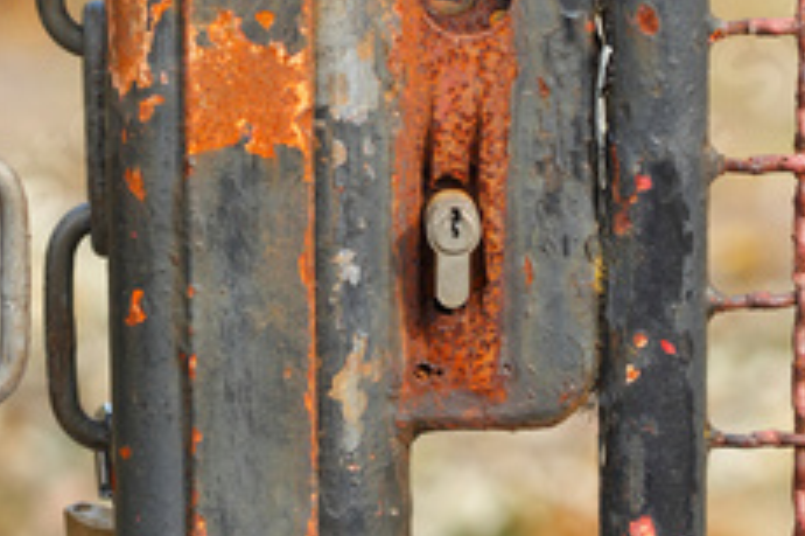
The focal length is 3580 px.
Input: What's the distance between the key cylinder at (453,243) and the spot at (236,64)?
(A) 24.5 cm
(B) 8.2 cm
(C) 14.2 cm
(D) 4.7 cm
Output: B
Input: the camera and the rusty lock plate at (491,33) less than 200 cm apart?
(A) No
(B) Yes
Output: B
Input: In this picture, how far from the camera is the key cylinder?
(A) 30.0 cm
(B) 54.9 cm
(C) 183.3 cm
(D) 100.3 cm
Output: D
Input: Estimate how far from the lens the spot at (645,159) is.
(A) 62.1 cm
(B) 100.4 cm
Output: B
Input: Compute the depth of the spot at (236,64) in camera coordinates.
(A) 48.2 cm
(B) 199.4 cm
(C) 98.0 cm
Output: C
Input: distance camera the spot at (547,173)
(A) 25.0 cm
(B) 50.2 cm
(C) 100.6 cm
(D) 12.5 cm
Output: C
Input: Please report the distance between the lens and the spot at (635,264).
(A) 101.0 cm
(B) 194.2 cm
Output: A
